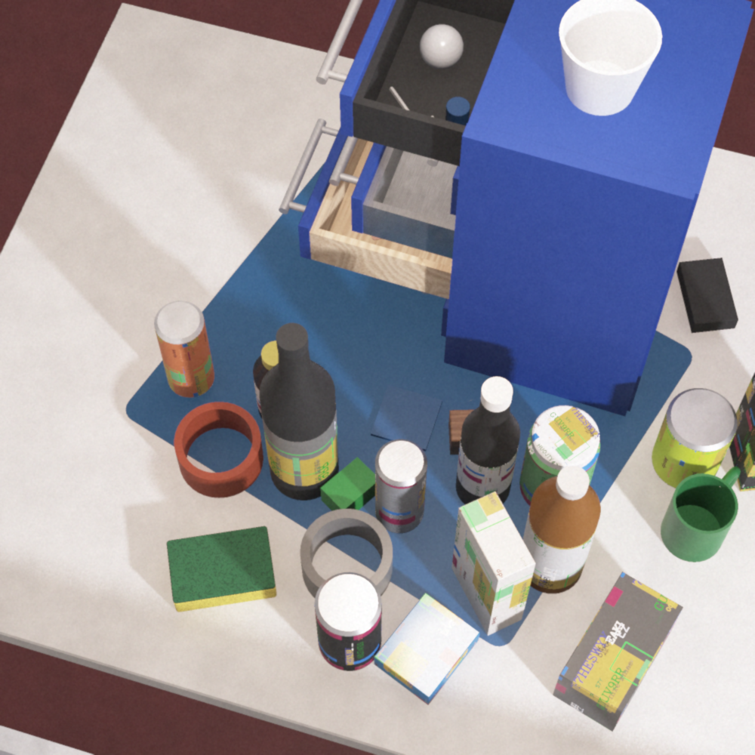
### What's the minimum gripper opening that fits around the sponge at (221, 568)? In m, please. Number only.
0.08

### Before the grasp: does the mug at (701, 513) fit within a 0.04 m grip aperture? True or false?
False

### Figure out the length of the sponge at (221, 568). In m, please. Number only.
0.11

